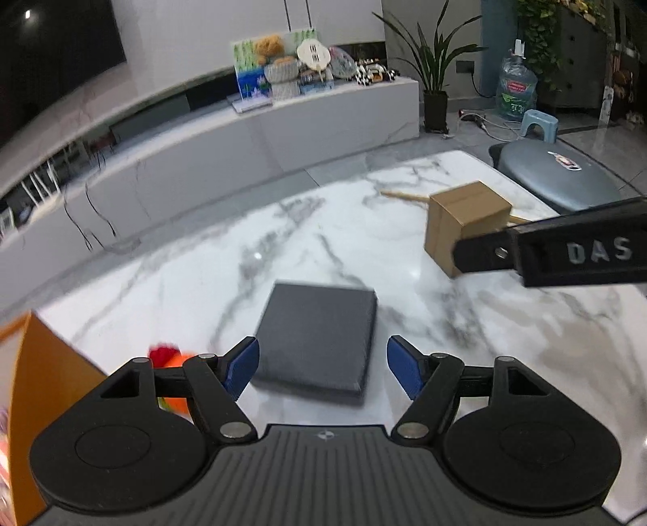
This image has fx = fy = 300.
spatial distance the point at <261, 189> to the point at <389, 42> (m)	1.025
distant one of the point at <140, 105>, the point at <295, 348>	point at <140, 105>
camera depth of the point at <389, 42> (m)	1.200
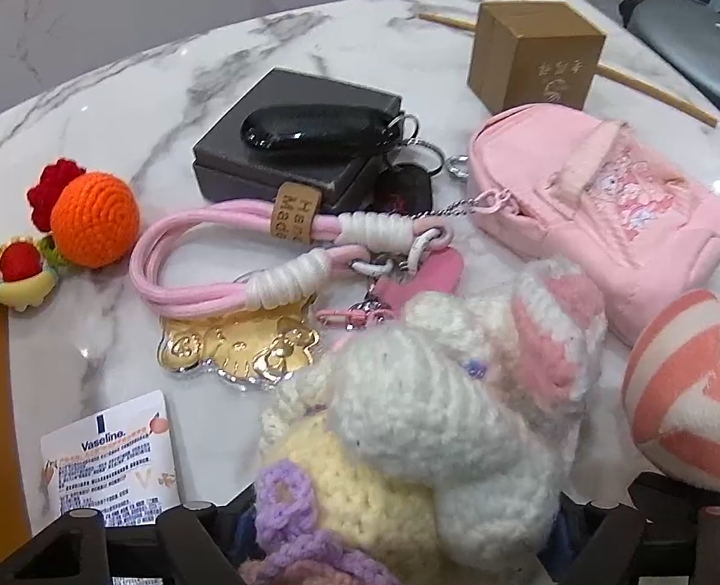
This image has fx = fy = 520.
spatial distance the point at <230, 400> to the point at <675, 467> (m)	0.149
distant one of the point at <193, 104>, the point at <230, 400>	point at <193, 104>
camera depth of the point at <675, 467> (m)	0.109
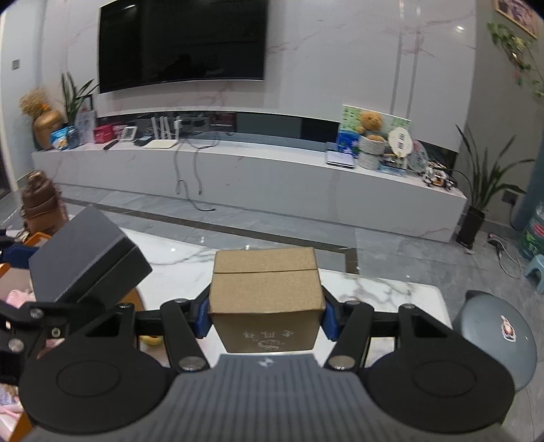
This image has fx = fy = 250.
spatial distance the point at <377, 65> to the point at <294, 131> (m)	0.630
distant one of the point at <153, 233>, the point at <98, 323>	point at <153, 233>
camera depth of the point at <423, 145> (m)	1.224
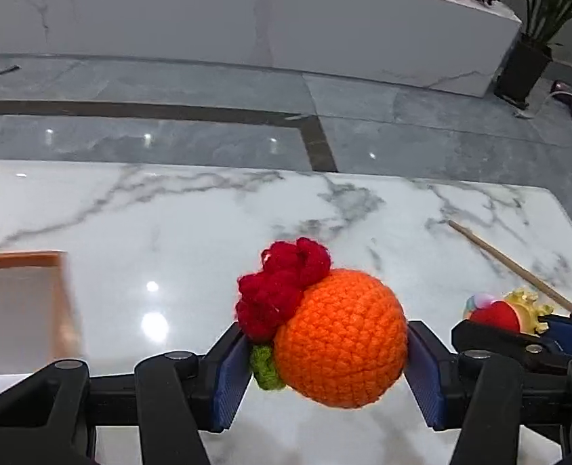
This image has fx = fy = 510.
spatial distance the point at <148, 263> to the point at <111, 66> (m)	0.991
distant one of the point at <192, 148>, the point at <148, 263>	point at <192, 148>
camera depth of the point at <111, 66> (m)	1.170
